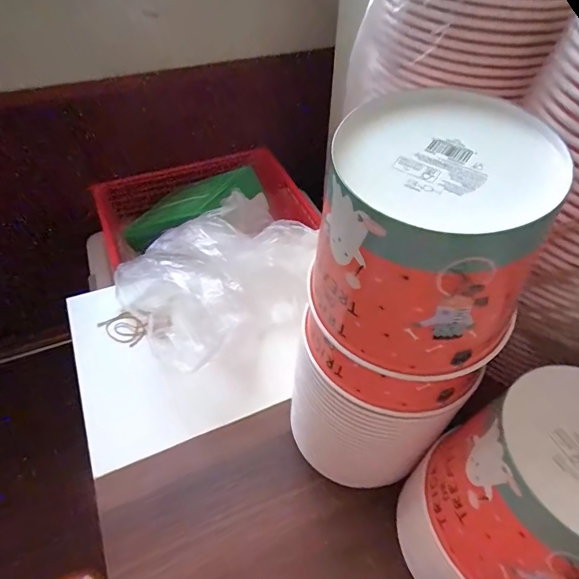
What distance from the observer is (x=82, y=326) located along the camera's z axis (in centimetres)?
59.2

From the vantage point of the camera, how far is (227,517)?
446mm

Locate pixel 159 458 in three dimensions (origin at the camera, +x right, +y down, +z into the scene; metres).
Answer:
(-0.149, 0.193, 0.482)

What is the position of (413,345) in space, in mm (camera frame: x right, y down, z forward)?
(81, 37, 273)

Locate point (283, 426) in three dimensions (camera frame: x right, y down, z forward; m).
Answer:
(-0.007, 0.166, 0.508)

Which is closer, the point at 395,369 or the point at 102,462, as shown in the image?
the point at 395,369

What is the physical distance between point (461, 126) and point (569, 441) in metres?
0.225

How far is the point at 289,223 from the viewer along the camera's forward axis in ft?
2.193

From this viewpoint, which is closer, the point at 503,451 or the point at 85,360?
the point at 503,451

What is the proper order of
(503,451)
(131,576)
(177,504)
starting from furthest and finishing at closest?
(177,504)
(131,576)
(503,451)

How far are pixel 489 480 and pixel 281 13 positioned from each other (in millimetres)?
1126

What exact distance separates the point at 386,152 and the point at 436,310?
3.93 inches

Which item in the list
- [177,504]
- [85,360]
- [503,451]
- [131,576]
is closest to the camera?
[503,451]

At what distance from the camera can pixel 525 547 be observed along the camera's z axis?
0.892 feet

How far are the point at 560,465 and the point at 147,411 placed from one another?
16.56 inches

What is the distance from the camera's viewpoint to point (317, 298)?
32.7cm

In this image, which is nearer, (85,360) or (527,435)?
(527,435)

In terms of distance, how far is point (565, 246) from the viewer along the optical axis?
296 millimetres

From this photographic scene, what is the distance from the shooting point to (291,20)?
42.56 inches

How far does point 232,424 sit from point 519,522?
12.74 inches

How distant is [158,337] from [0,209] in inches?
10.29

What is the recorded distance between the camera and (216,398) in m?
0.506

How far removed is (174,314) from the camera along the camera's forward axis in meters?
0.576
